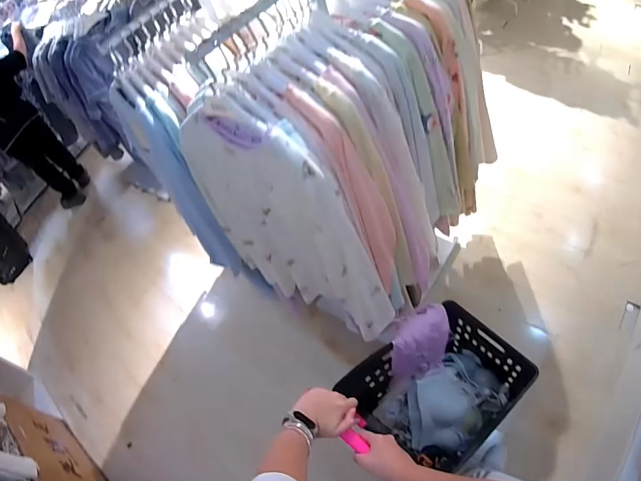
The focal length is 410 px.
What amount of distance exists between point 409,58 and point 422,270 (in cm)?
56.0

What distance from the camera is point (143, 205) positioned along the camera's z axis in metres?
2.324

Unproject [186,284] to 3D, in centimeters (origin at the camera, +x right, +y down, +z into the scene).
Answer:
(-66.6, 22.0, 196.8)

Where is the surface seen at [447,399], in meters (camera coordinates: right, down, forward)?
(0.367, 0.473, 1.111)

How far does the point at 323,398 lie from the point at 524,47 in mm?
2676

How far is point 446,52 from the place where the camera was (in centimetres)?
91.5

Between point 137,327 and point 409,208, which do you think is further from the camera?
point 137,327

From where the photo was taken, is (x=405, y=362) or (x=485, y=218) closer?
(x=405, y=362)

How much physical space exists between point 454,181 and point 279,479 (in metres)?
0.938

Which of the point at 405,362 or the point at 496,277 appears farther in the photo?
the point at 496,277

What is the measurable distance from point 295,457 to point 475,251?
1.392 meters

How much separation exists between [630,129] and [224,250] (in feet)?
7.264

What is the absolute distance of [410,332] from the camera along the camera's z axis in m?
1.097

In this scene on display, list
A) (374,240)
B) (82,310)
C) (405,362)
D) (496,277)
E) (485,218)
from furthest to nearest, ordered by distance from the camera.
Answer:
(82,310) > (485,218) > (496,277) > (405,362) > (374,240)

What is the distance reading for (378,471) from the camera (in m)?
0.550

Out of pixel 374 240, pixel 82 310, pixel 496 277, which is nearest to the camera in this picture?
pixel 374 240

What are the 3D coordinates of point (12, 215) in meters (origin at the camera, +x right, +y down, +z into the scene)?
(-2.503, -0.174, 2.647)

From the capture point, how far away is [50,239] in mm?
2450

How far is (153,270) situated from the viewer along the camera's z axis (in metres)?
2.063

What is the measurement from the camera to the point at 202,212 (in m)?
1.133

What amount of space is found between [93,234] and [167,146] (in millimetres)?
1746

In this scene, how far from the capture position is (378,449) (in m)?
0.588

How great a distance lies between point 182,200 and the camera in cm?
114.8
